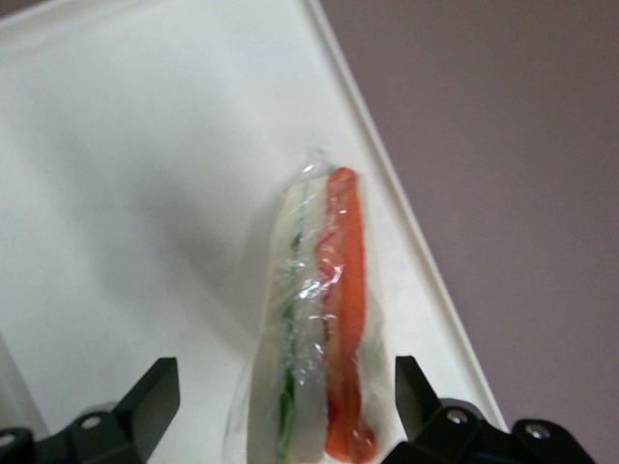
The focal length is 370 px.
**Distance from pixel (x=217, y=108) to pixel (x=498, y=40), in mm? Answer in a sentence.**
Pixel (x=217, y=108) lies at a distance from pixel (x=498, y=40) of about 185 mm.

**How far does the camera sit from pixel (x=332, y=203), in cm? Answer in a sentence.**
The distance from the camera to pixel (x=332, y=203) is 18.9 cm.

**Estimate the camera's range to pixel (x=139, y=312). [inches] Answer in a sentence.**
Looking through the camera, pixel (x=139, y=312) is about 8.7 in away.

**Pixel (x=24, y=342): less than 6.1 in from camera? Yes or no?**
No.

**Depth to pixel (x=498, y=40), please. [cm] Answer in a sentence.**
From where the picture was taken, pixel (x=498, y=40) is about 23.8 cm away.

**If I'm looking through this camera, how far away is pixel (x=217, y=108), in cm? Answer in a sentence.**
Looking through the camera, pixel (x=217, y=108) is about 22.5 cm away.

